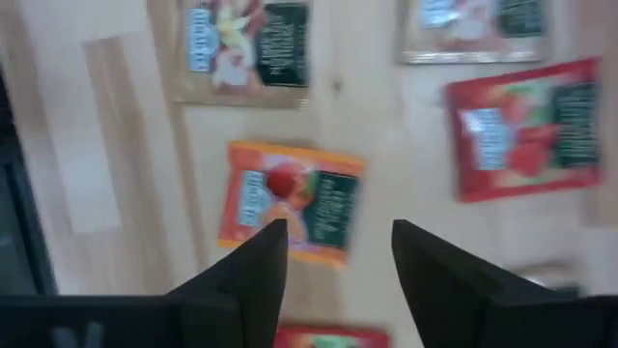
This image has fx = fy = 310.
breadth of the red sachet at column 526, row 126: 7 cm
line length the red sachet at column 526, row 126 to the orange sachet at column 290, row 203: 13 cm
